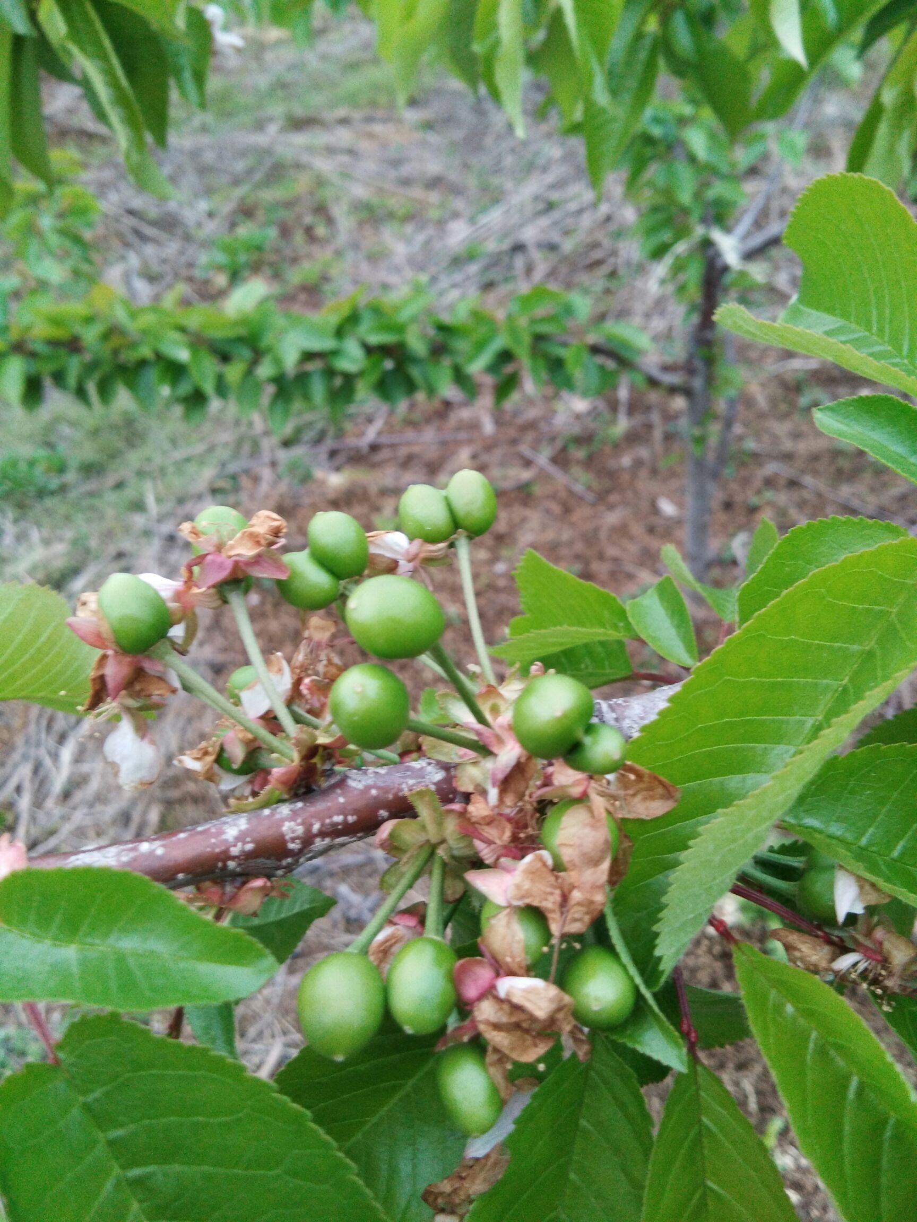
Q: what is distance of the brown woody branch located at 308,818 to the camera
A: ~15.0 cm
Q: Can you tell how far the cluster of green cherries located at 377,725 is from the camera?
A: ~13.5 cm
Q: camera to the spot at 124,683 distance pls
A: ~14.7 cm
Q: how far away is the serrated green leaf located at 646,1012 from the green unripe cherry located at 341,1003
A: ~3.7 cm
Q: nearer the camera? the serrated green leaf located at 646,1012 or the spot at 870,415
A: the serrated green leaf located at 646,1012
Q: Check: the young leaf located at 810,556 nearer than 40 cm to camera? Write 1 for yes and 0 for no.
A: 1
